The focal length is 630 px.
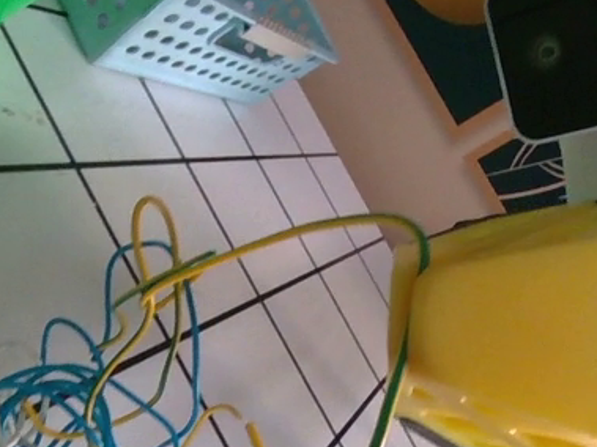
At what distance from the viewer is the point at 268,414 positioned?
0.334 metres

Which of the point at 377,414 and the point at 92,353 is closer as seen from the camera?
the point at 92,353

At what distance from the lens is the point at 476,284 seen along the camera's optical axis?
0.088 metres

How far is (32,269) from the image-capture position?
0.251m

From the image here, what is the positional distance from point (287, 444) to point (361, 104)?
1.539 ft

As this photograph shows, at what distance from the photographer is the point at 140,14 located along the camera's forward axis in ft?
1.121

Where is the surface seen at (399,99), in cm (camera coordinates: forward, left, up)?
(70.6, -11.0, 13.4)

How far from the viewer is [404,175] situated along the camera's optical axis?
709 millimetres

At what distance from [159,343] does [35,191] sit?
0.295 ft

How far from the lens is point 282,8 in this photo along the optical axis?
0.518 m

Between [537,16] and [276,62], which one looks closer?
[537,16]

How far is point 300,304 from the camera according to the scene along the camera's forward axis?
1.408 ft

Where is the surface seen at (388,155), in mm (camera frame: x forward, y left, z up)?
(713, -100, 75)

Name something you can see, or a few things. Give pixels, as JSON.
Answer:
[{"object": "cables", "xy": [68, 408]}]

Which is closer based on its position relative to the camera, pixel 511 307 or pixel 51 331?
pixel 511 307

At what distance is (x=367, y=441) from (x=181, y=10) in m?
0.291

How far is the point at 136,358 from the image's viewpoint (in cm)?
27.4

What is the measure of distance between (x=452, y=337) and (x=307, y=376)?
0.313 metres
